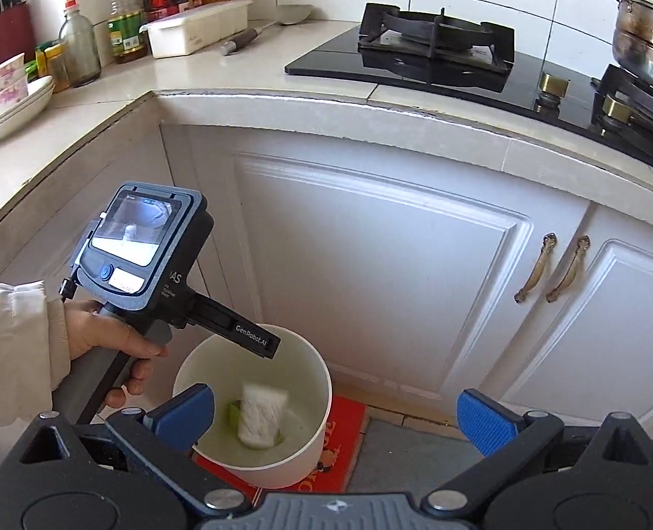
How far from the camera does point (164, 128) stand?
1.802ft

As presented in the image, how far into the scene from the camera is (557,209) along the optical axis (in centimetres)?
41.7

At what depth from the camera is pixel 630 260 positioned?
42.6 centimetres

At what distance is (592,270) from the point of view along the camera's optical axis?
467 mm

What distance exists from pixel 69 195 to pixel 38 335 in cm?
24.2

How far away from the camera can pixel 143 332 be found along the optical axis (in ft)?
0.784

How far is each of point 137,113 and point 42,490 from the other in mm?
494

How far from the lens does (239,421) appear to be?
677 millimetres

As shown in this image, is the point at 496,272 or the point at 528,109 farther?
the point at 496,272

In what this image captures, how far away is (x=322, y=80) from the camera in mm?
422

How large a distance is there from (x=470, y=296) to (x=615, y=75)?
0.497 metres

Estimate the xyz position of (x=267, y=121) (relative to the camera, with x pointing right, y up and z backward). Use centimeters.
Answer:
(-7.1, 17.5, -43.4)

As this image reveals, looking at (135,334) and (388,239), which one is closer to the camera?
(135,334)

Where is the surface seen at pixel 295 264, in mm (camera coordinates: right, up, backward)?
(-54, 2, -676)

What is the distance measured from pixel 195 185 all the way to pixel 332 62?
314 mm

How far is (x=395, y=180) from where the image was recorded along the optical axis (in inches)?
19.09

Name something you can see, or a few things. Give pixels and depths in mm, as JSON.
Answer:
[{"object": "tabletop", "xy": [228, 74], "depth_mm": 458}]

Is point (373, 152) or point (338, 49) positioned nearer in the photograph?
point (373, 152)
